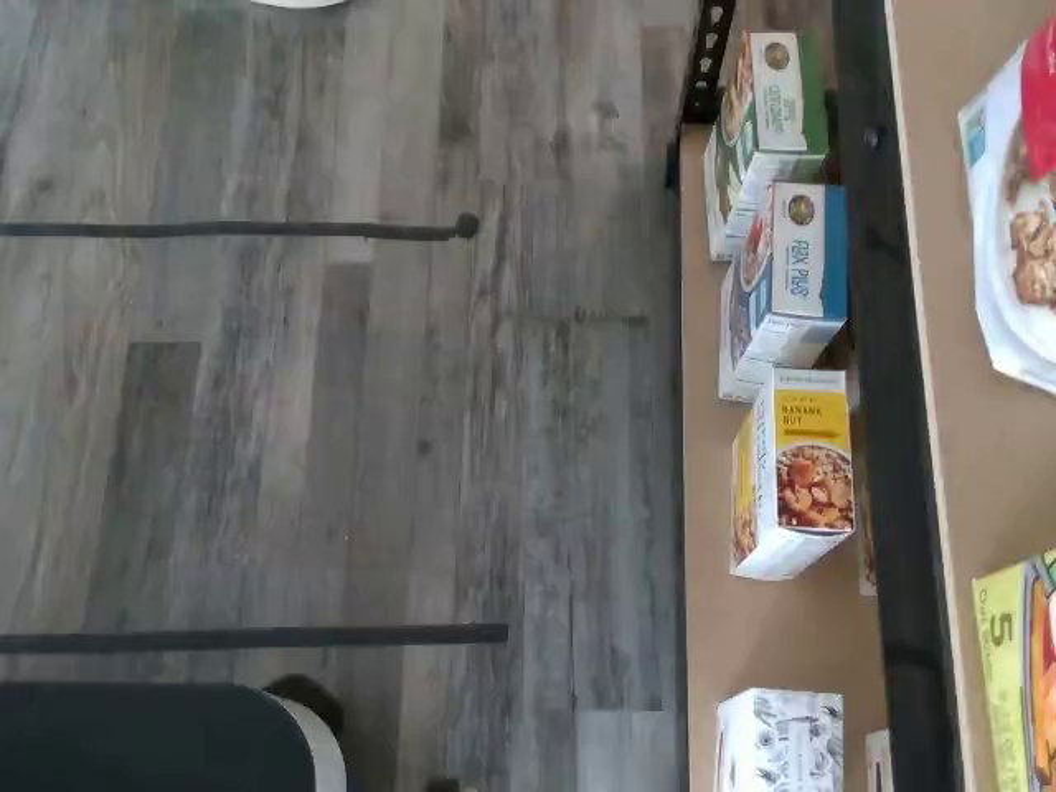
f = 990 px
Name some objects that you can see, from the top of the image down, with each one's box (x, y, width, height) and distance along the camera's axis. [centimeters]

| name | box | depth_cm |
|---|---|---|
| black metal shelf | [667, 0, 297, 792] | 32.0 |
| white and red food bag | [959, 18, 97, 376] | 29.7 |
| green and white cereal box | [703, 31, 125, 230] | 86.0 |
| blue and white cereal box | [719, 183, 129, 220] | 81.8 |
| yellow food box | [731, 368, 124, 213] | 76.0 |
| yellow food box | [972, 551, 84, 241] | 26.1 |
| white patterned box | [714, 688, 129, 104] | 71.7 |

